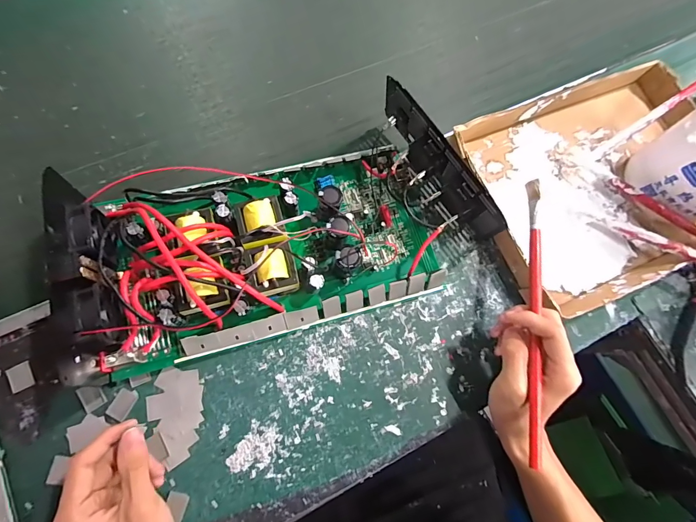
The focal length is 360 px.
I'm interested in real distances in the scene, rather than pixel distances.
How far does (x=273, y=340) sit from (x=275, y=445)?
0.10 metres

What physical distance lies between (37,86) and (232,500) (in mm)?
985

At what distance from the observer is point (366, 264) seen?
15.16 inches

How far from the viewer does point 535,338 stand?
32.8 cm

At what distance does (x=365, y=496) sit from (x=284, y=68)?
1154 millimetres

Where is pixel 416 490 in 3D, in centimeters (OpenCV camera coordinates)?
(9.3, 31.5, 50.2)

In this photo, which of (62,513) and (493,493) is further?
(493,493)

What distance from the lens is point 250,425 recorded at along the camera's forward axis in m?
0.34

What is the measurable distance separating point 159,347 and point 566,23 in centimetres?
151.2

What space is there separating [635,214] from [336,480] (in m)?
0.45

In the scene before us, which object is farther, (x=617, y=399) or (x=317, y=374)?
(x=617, y=399)

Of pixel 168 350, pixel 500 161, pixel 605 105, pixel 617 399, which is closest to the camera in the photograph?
pixel 168 350

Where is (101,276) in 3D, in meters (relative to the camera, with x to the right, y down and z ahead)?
(-0.218, 0.014, 0.313)

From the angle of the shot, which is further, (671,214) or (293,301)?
(671,214)

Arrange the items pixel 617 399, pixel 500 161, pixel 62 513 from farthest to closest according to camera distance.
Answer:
pixel 617 399 → pixel 500 161 → pixel 62 513

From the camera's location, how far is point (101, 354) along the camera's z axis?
31.5 centimetres

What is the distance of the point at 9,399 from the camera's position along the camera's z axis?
0.32 m

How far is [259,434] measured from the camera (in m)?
0.34

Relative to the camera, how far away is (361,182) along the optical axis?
0.42 m

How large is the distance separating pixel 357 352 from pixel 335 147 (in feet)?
0.81

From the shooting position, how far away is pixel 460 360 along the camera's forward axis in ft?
1.24

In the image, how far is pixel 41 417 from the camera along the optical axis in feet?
1.05

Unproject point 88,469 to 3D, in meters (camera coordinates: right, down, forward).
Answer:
(-0.192, 0.154, 0.261)
